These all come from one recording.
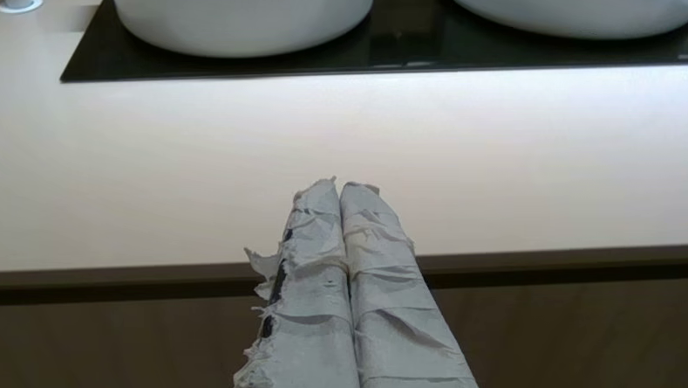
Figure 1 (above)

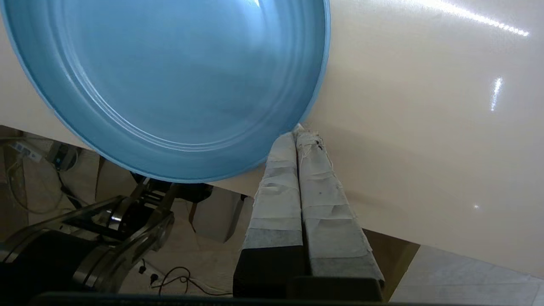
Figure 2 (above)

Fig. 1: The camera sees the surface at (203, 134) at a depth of 531 mm.
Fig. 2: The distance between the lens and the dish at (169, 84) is 193 mm.
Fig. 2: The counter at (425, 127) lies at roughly 202 mm from the camera.
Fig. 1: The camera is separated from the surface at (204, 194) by 463 mm.
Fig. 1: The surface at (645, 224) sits 458 mm from the camera.
